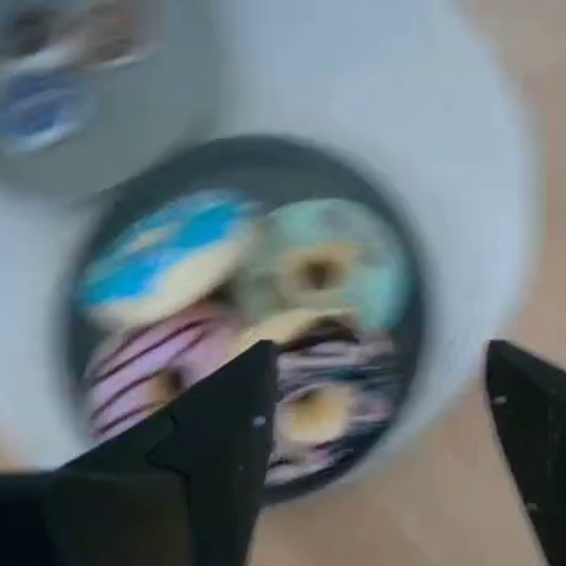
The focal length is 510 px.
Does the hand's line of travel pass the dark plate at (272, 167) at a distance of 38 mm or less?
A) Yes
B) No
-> B)
